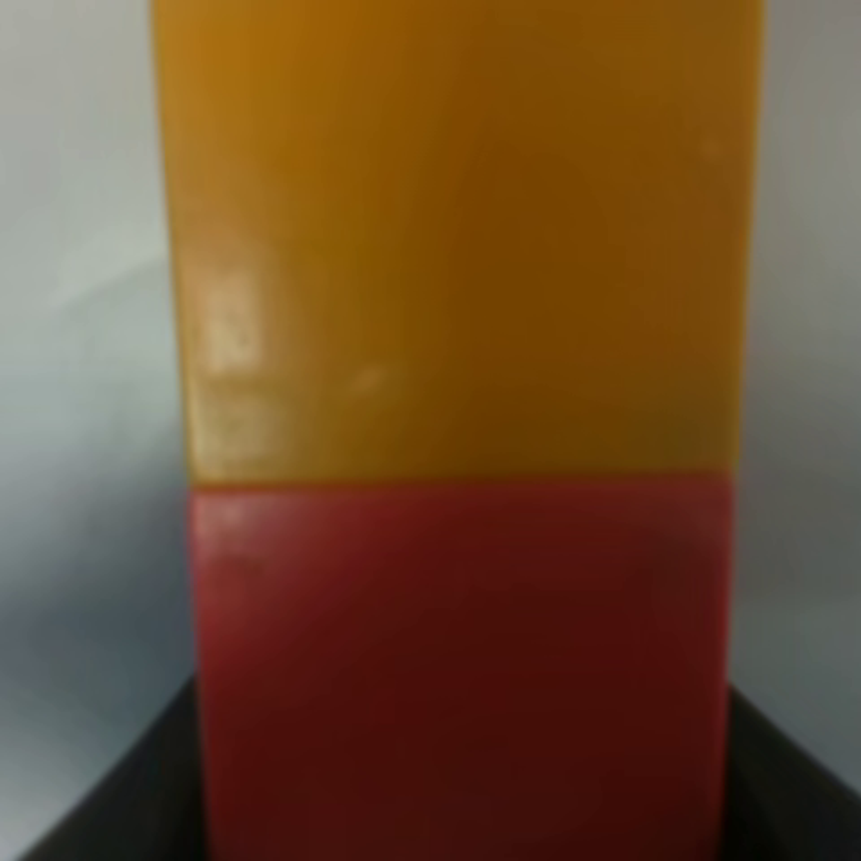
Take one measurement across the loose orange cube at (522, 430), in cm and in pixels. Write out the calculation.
Physical size ~ 4.1 cm
Edges: (187, 430), (738, 430)
Size in pixels = 738 - 187 = 551 px
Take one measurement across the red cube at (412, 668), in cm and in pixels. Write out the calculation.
Physical size ~ 4.1 cm
Edges: (200, 668), (723, 668)
Size in pixels = 723 - 200 = 523 px
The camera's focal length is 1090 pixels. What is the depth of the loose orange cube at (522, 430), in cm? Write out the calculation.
Depth = focal length * physical size / size in pixels = 1090 * 4.1 / 551 = 8.1 cm
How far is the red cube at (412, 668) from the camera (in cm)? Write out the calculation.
Depth = focal length * physical size / size in pixels = 1090 * 4.1 / 523 = 8.5 cm
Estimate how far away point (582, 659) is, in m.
0.09
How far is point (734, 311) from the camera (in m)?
0.08
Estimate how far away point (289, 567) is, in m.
0.08
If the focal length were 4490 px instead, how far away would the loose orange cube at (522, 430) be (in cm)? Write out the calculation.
Depth = focal length * physical size / size in pixels = 4490 * 4.1 / 551 = 33.4 cm
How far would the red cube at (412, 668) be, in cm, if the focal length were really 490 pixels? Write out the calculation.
Depth = focal length * physical size / size in pixels = 490 * 4.1 / 523 = 3.8 cm
